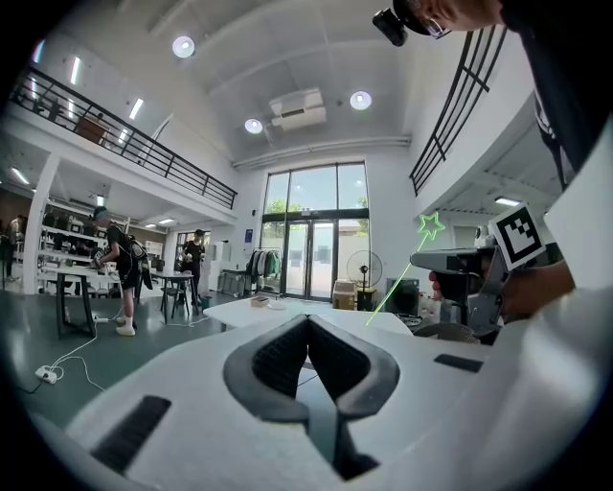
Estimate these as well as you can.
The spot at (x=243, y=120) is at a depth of 3999mm.
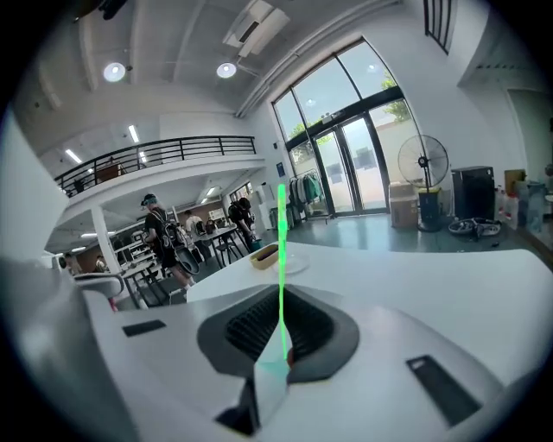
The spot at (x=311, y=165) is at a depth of 3798mm.
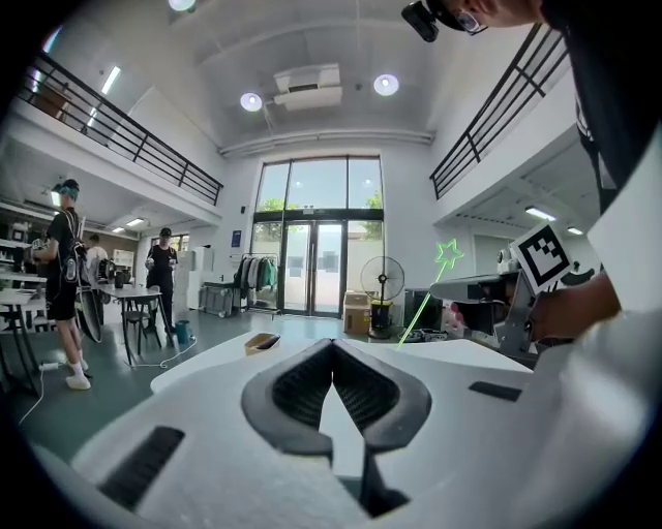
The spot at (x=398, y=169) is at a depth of 3692mm.
